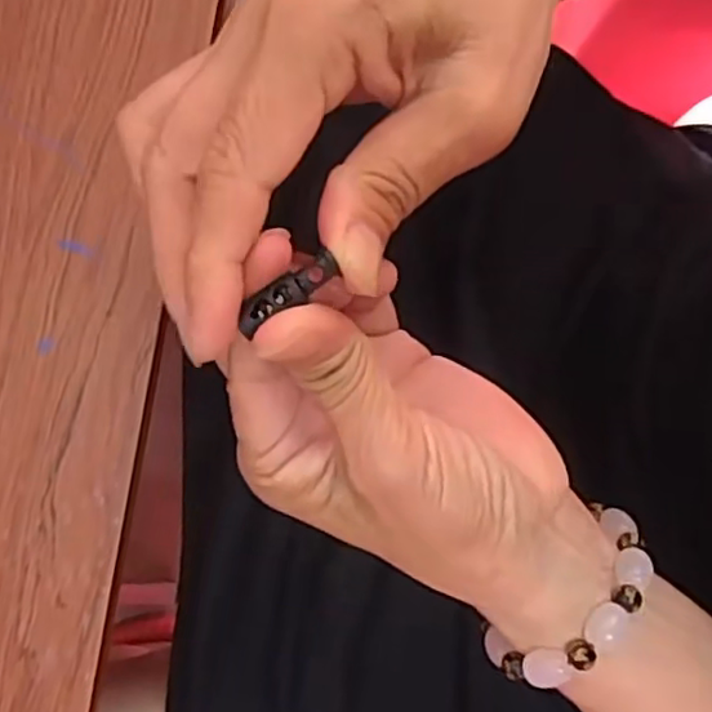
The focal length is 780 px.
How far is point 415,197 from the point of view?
198 mm

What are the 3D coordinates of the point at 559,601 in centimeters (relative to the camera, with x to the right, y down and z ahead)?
(5.7, 6.9, 23.3)

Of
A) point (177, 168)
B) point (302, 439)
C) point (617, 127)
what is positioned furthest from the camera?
point (617, 127)

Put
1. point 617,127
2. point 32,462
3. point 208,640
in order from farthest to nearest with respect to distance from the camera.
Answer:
1. point 617,127
2. point 208,640
3. point 32,462

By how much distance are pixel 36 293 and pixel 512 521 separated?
0.630ft

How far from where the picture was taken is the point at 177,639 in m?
0.356

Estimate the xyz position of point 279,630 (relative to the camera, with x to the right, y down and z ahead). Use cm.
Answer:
(-3.6, 12.5, 36.9)

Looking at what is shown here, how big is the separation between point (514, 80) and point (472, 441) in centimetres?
9.6

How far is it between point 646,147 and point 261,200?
33.3 cm

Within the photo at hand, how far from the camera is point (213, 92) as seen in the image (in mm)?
189

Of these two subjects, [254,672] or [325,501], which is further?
[254,672]

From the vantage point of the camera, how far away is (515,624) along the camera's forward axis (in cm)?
23.5

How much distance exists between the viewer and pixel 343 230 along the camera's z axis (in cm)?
18.9

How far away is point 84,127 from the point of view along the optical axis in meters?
0.302

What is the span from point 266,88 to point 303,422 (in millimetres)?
93

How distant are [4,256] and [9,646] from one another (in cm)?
14.1

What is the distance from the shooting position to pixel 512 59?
190 millimetres

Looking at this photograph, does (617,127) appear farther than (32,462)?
Yes

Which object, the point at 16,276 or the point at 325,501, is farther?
the point at 16,276

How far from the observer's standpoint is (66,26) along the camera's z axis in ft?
1.016

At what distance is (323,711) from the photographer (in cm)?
36.1

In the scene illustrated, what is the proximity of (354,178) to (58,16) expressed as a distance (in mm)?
196

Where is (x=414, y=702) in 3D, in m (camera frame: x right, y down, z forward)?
(0.025, 0.155, 0.368)
